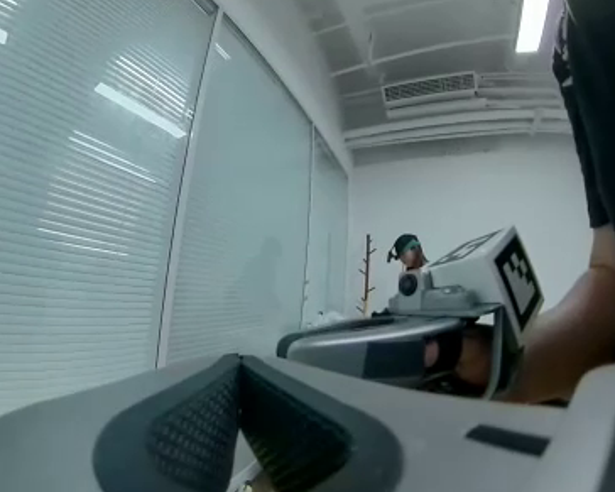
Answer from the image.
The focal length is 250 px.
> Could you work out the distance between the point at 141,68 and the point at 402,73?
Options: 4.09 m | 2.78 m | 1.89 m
2.78 m
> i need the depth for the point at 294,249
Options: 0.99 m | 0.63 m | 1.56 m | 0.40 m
1.56 m
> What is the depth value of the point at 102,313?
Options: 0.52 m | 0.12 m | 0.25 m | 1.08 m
0.52 m
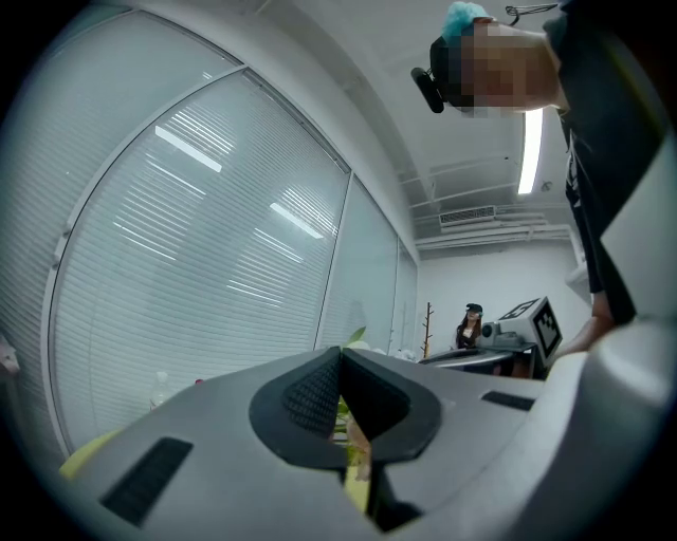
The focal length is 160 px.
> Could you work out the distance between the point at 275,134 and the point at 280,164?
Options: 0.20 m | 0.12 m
0.20 m
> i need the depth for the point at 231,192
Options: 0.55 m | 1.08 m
0.55 m
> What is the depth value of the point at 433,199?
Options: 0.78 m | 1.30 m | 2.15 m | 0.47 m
2.15 m
